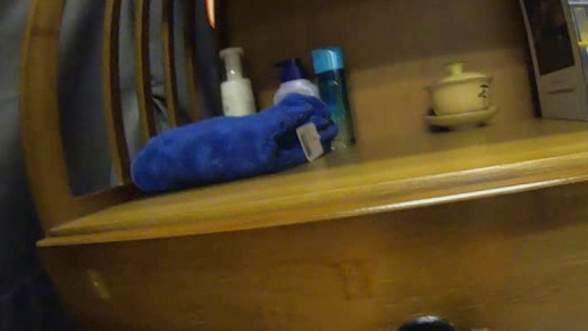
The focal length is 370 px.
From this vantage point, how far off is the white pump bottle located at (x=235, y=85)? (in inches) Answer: About 22.3 in.
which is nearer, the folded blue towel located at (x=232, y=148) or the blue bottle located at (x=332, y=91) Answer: The folded blue towel.
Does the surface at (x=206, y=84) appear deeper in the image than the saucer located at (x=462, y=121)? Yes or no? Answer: yes
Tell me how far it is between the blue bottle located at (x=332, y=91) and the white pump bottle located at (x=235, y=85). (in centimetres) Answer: It comes to 15.8 cm.
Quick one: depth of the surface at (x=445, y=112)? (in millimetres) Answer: I'd say 453 mm.
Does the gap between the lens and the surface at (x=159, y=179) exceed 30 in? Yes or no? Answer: no
